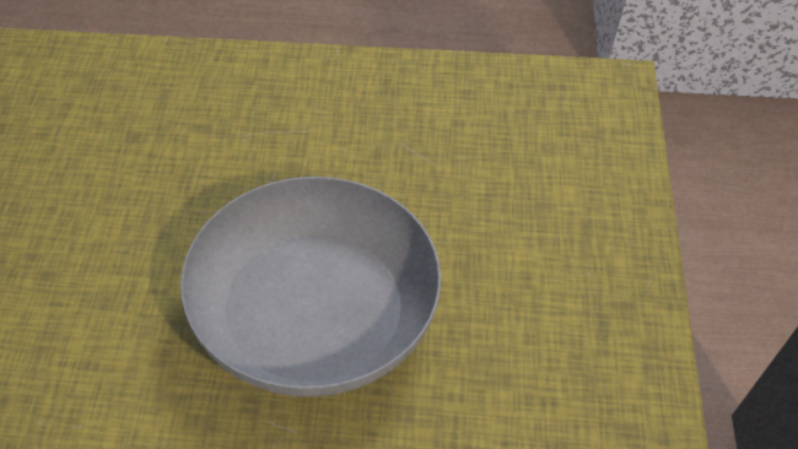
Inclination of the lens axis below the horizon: 51 deg
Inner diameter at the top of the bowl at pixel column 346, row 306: 161 millimetres
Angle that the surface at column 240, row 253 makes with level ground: 36 deg
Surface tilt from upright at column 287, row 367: 90 deg
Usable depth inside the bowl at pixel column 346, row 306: 34 millimetres
